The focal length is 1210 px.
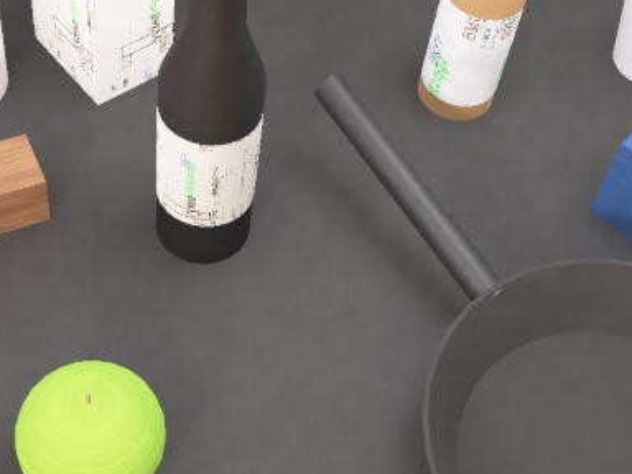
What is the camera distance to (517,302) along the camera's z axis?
2.398 feet

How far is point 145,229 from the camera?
76.9 centimetres

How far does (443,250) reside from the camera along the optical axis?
72.9 cm

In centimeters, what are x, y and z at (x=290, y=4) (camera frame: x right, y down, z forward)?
(-1.9, -17.4, 90.4)

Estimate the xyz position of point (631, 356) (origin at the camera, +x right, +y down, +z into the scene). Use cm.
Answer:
(19.3, 7.3, 75.0)

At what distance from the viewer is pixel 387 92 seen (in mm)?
862

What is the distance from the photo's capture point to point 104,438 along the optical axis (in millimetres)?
608

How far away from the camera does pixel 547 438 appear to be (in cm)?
71.0

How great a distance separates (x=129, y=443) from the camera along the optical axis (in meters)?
0.61

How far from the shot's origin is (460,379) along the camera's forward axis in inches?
27.91

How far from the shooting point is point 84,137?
0.81 m

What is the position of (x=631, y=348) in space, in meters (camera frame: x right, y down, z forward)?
(0.194, 0.068, 0.754)
